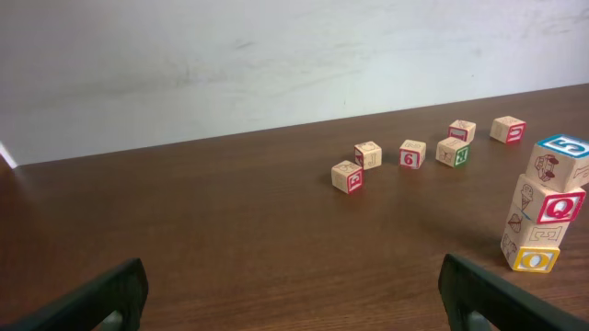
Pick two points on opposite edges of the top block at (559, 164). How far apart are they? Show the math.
Real span ~ 4.3 cm
Endpoints: (553, 189), (568, 136)
Span in the image = sqrt((568 - 553)**2 + (189 - 136)**2) = 55 px
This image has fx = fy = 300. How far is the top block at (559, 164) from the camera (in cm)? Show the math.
Depth = focal length * real span / span in the image = 300 * 4.3 / 55 = 23.5 cm
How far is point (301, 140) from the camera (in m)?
0.567
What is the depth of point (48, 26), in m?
0.508
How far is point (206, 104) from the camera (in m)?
0.595
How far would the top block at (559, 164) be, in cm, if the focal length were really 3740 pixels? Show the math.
Depth = focal length * real span / span in the image = 3740 * 4.3 / 55 = 292.4 cm
